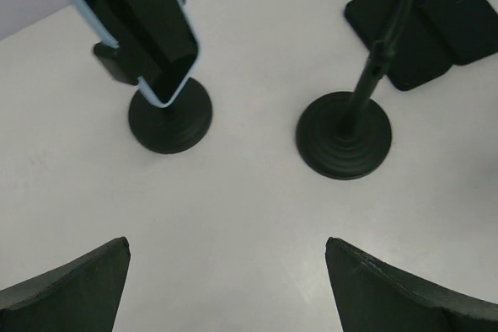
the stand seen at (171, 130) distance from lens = 0.413 m
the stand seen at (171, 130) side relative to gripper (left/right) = left
